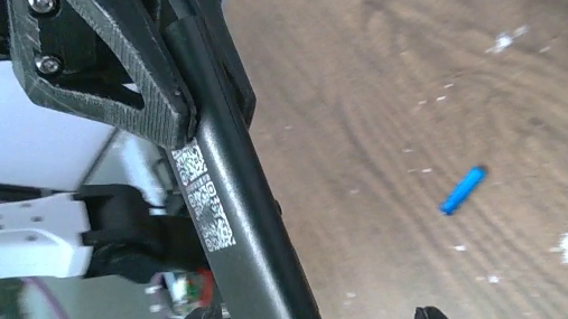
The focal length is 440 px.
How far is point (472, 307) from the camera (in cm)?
32.4
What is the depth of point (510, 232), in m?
0.316
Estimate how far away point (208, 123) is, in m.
0.117
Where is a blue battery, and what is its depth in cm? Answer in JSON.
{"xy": [471, 180], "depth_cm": 33.2}
